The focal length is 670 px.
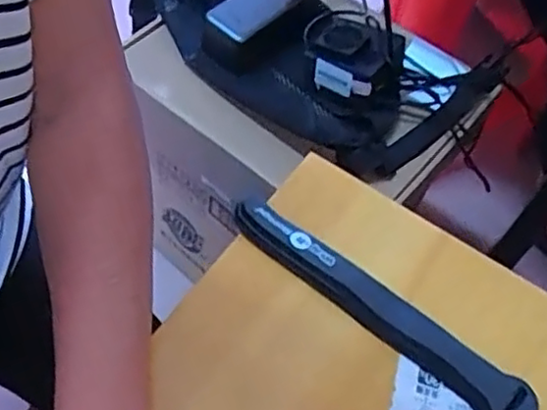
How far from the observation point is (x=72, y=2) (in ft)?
1.077

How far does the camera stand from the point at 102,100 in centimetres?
34.0

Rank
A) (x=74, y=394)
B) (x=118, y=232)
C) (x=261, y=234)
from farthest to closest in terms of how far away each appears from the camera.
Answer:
1. (x=261, y=234)
2. (x=118, y=232)
3. (x=74, y=394)

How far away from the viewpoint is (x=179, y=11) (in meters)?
0.702

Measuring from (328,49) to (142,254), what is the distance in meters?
0.374

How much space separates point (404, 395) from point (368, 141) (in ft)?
1.059

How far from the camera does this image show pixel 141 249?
0.343 metres

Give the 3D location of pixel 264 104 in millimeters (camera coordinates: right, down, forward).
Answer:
(-9, -101, 675)

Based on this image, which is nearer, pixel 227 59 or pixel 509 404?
pixel 509 404

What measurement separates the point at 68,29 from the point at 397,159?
0.388 m

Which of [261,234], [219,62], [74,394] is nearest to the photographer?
[74,394]

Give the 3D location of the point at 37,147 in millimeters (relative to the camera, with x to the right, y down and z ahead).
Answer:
(-125, -30, 348)

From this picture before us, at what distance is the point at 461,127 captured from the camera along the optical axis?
0.667m

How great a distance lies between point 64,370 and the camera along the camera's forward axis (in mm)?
310

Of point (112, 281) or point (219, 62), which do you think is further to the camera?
point (219, 62)

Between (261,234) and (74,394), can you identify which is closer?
(74,394)

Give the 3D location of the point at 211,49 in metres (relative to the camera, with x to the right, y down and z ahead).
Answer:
(-0.066, -0.164, 0.707)

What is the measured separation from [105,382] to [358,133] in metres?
0.413

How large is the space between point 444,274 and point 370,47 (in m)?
0.295

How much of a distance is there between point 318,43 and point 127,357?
42.4 cm

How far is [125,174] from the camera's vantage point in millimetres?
341

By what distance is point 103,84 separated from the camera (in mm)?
340

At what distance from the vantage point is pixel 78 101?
337 millimetres
